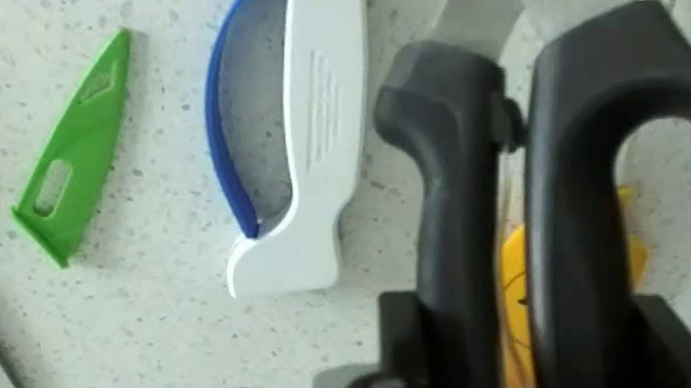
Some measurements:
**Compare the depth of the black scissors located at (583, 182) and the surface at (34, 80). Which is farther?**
The surface at (34, 80).

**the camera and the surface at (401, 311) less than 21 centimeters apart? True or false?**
True.

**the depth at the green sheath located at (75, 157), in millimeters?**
340 millimeters.

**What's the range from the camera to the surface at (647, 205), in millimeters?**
348 millimeters.

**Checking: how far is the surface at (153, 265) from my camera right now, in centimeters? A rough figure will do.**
36 centimeters.

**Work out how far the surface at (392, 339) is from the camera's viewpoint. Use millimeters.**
144 millimeters.

